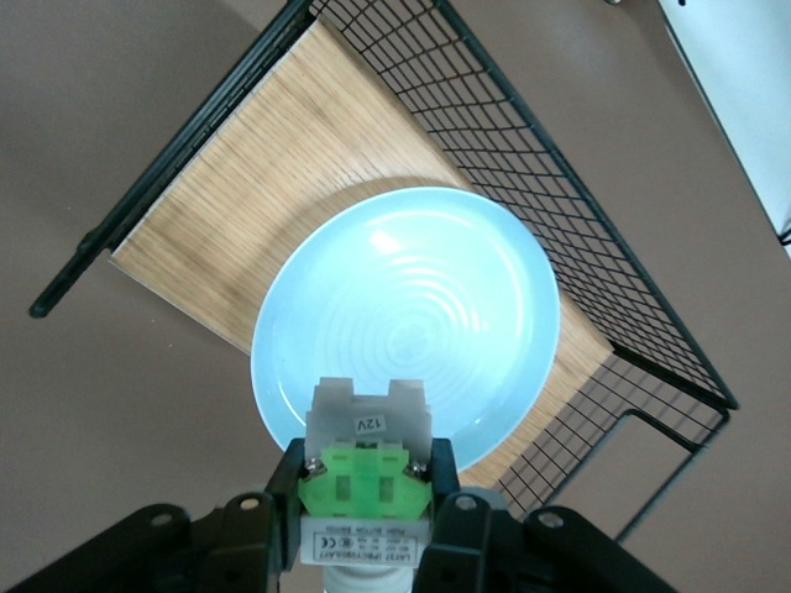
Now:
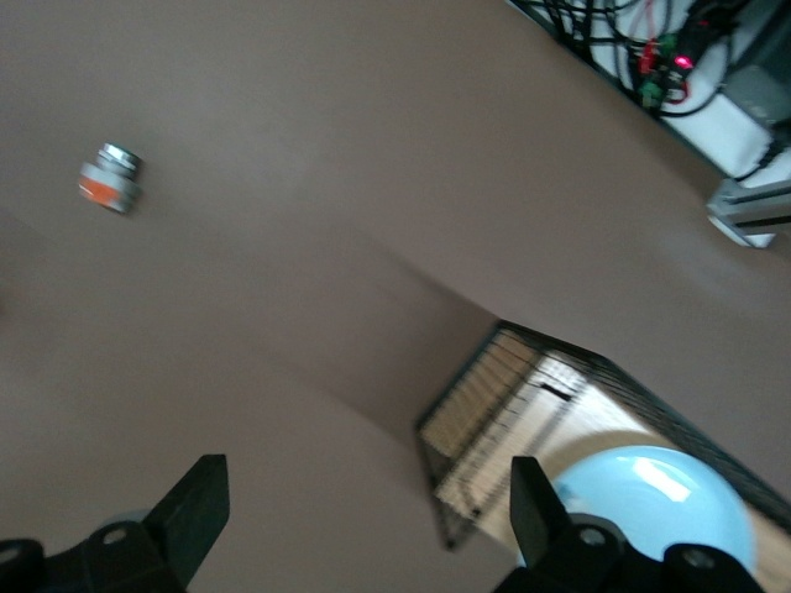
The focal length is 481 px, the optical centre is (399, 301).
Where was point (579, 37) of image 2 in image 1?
out of view
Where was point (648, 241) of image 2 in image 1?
out of view
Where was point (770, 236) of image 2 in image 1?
out of view
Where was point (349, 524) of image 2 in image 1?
[40, 347]
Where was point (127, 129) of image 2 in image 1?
out of view
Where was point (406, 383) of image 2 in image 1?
[120, 133]
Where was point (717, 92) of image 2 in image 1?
out of view
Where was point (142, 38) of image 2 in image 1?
out of view
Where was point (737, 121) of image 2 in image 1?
out of view
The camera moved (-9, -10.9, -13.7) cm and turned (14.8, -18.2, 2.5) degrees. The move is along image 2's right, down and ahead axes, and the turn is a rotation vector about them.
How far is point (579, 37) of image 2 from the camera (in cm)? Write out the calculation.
In image 1: out of view, so can't triangulate
Depth: about 52.7 cm
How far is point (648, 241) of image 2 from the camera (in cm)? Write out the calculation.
In image 1: out of view, so can't triangulate
Depth: about 54.1 cm
